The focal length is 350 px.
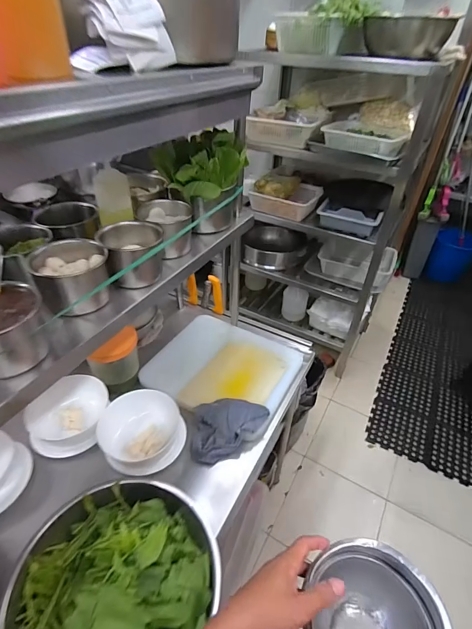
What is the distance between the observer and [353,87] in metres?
1.567

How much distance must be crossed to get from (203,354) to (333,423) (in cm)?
123.6

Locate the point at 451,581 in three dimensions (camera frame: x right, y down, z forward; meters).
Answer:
(0.905, 1.121, 1.458)

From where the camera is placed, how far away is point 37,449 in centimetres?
82.8

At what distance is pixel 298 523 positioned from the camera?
1585mm

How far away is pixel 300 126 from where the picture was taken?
1.558 m

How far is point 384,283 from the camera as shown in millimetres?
1925

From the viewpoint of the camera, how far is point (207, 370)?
988mm

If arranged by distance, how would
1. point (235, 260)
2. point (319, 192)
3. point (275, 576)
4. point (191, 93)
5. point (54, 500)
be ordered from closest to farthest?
point (275, 576), point (191, 93), point (54, 500), point (235, 260), point (319, 192)

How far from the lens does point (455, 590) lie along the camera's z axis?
1.436 m

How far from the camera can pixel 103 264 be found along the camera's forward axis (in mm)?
603

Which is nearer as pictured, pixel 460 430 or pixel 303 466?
pixel 303 466

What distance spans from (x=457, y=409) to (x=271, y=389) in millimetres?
1778

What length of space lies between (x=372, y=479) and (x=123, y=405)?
1.508 metres

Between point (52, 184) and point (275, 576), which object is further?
point (52, 184)

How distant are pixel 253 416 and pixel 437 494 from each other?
1432mm

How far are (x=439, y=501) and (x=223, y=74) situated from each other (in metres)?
2.010

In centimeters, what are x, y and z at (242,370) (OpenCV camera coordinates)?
(1.8, 15.9, 99.3)

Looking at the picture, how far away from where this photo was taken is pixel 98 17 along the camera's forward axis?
0.461 metres

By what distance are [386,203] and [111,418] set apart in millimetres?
1503

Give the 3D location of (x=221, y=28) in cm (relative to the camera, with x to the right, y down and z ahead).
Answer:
(-2.6, -53.2, 64.7)

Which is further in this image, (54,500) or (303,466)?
(303,466)

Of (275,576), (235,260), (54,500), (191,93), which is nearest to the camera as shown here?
(275,576)
